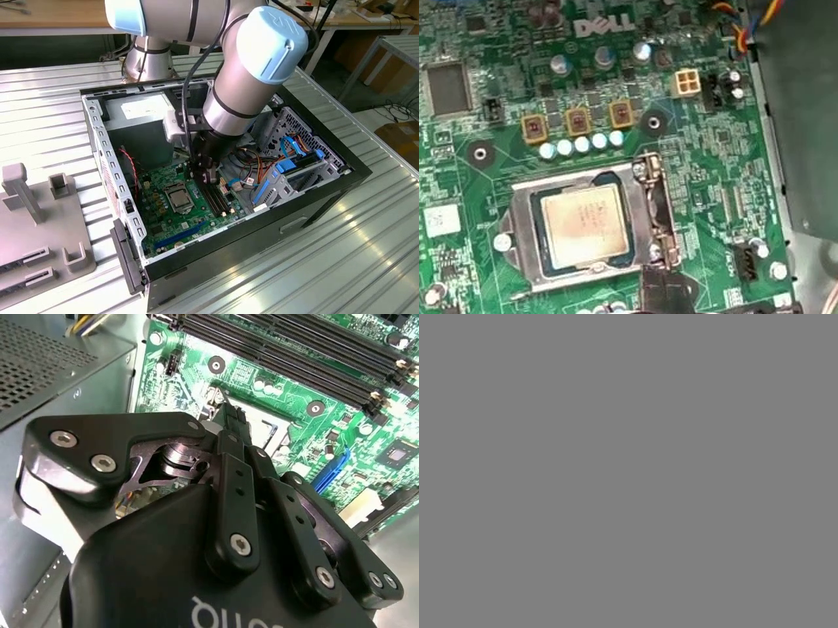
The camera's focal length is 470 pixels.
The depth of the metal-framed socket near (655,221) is 0.207m.
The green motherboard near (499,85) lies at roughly 0.201m from the camera.
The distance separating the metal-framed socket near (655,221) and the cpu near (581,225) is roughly 0.032m.
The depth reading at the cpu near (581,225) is 0.197m.
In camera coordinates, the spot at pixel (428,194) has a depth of 0.196m.
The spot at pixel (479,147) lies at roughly 0.199m from the camera.
